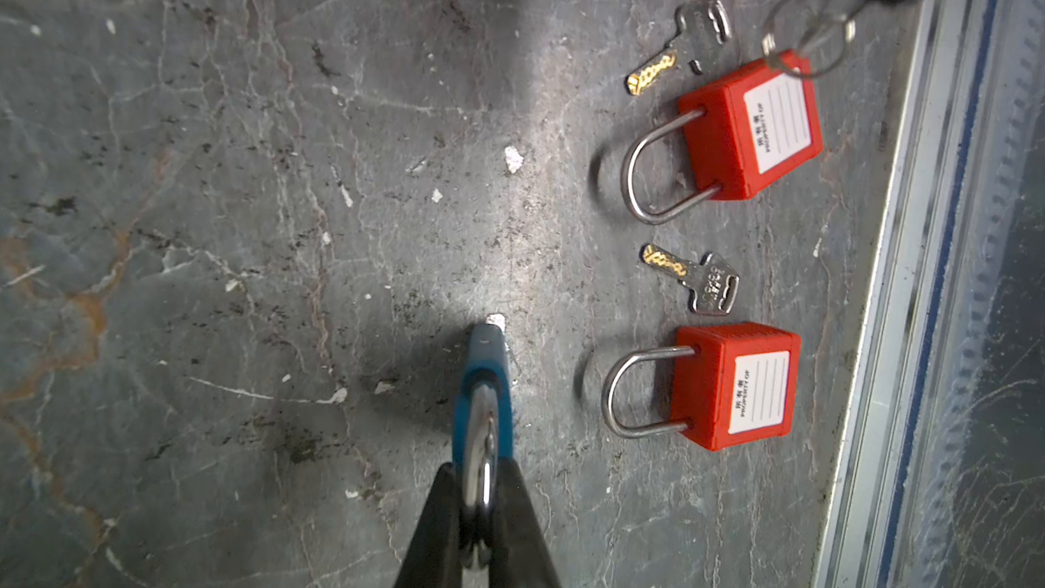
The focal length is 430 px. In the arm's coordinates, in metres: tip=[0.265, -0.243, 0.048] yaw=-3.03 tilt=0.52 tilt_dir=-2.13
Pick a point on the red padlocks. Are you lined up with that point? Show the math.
Red padlocks: at (747, 128)
Where the gripper would land: (428, 415)
Error right in the picture ≈ 0.106 m
Error up in the picture ≈ 0.085 m
Picture right, in the arm's axes = (cos(yaw), sin(yaw)) = (cos(-3.03), sin(-3.03)) = (-0.994, -0.111)
Picture up, in the arm's axes = (-sin(yaw), cos(yaw)) = (0.111, -0.994)
Move = error right * picture right + error up * picture up = 0.106 * (-0.994, -0.111) + 0.085 * (0.111, -0.994) = (-0.096, -0.096) m
Target = tip + move = (0.265, -0.243) + (-0.096, -0.096) = (0.169, -0.339) m
Distance to move = sqrt((-0.096)^2 + (-0.096)^2) = 0.136 m
Lined up (within 0.02 m)? 0.136 >= 0.02, so no
